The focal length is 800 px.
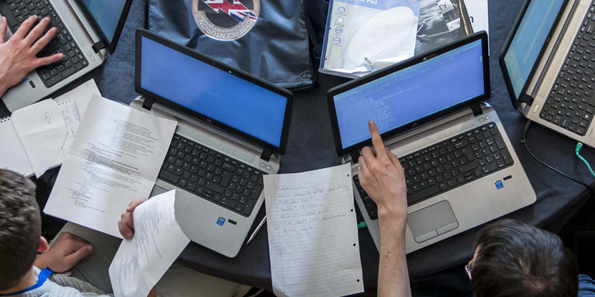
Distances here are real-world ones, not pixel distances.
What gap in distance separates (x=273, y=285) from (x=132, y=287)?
355 millimetres

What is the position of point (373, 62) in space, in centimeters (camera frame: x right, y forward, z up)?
(20, 209, 22)

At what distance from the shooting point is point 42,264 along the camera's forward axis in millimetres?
2134

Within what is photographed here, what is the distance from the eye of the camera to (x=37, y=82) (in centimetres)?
216

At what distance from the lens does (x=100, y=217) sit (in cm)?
203

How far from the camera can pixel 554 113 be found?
2.07 meters

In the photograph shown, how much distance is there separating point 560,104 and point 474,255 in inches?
22.0

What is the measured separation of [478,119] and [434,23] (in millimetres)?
297

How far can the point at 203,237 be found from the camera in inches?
78.0

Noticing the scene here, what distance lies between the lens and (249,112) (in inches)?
78.7

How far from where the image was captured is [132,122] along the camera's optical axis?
6.86 ft

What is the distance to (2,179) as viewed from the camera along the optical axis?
1.75m

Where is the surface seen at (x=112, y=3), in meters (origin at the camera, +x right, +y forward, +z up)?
(-0.49, 2.16, 0.38)

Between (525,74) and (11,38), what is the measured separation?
53.3 inches

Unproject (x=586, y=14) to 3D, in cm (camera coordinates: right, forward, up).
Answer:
(78, 217, 36)

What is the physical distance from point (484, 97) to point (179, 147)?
78 cm

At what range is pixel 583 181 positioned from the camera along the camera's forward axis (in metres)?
2.01

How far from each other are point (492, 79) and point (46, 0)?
1.22m
